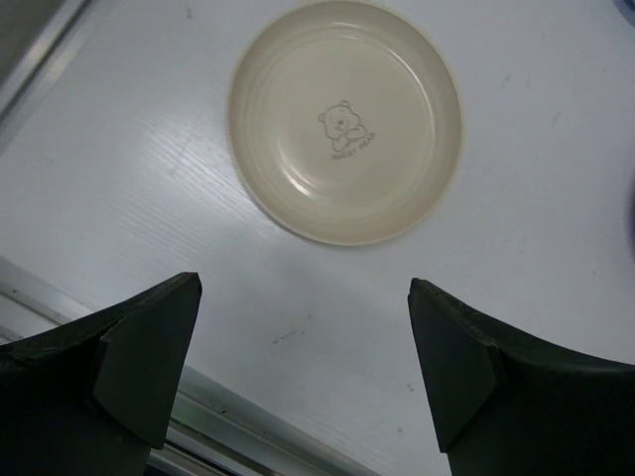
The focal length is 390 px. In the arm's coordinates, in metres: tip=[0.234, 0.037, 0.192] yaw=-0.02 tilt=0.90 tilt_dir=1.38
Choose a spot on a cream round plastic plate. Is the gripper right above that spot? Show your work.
Cream round plastic plate: pixel (344, 114)
Spot straight below the gripper: (265, 260)
Error right in the image ≈ 0.066 m
Error up in the image ≈ 0.126 m
Image right, in the arm's axes = (cos(yaw), sin(yaw)) = (cos(-0.02), sin(-0.02)) = (1.000, -0.020)
Image up, in the arm's axes = (-sin(yaw), cos(yaw)) = (0.020, 1.000)
Move = error right × image right + error up × image up = 0.066 × (1.000, -0.020) + 0.126 × (0.020, 1.000) = (0.069, 0.125) m
New position = tip + move = (0.234, 0.037) + (0.069, 0.125) = (0.303, 0.162) m
Length of the move = √(0.069² + 0.125²) = 0.143 m
Lined up (within 0.02 m)? 0.143 ≥ 0.02, so no
